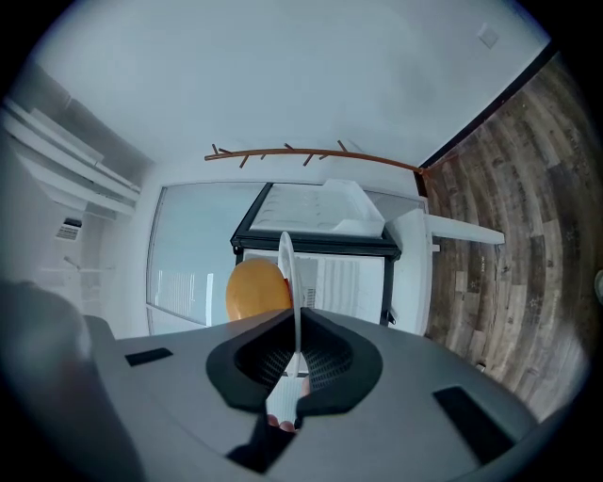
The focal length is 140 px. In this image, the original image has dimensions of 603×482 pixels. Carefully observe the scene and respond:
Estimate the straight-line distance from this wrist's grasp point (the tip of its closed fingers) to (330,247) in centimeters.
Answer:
26.3

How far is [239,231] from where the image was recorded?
360mm

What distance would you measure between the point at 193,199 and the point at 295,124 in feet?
2.96

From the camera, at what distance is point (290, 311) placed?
0.10 metres

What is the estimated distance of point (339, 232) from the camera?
1.200 feet

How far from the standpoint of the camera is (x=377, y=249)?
354 millimetres

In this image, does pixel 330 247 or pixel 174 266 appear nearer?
pixel 330 247

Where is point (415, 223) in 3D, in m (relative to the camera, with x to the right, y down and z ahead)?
(0.309, -0.041, 0.320)

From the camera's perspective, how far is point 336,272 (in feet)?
1.81

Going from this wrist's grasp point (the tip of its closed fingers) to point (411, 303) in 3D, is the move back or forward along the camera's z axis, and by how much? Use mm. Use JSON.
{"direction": "forward", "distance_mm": 197}

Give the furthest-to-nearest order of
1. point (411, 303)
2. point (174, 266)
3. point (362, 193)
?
1. point (174, 266)
2. point (362, 193)
3. point (411, 303)

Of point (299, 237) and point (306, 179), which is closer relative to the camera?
point (299, 237)

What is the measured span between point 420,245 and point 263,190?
57.8 centimetres

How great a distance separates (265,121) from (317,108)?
32.0cm

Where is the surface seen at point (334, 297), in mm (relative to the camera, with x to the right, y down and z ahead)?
(133, 239, 541)

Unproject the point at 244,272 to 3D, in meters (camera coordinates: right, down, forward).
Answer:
(-0.051, 0.031, 0.123)

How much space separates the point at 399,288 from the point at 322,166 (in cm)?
89.9

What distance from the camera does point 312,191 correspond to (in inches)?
22.71

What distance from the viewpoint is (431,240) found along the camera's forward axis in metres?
0.31

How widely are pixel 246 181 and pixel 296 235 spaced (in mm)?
796

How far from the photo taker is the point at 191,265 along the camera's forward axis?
2.818 ft

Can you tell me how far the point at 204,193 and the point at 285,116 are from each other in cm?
78.0

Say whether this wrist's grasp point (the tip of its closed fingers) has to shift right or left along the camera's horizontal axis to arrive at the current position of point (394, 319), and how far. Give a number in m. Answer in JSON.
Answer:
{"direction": "right", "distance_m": 0.283}

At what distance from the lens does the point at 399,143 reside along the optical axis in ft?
2.44

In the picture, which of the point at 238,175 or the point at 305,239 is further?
the point at 238,175

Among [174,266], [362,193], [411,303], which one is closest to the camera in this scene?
[411,303]

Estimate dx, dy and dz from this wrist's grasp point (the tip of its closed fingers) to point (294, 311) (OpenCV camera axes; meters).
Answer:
(0.002, 0.001, -0.008)
